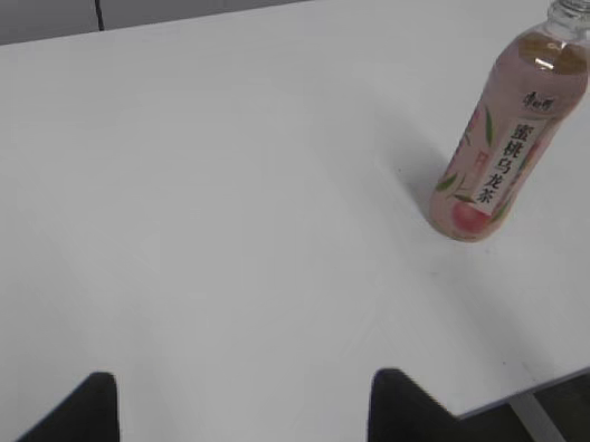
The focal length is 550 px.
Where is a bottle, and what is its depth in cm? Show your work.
Pixel: (536, 84)
Edge pixels: (482, 95), (551, 139)
Span in the image = √((551 − 482)² + (139 − 95)²) = 82 px
Real span ≈ 5.8 cm
Depth = focal length × real span ÷ span in the image = 550 × 5.8 ÷ 82 = 38.9 cm
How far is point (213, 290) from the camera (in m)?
0.438
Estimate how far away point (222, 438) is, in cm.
36.2
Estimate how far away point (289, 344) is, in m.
0.409
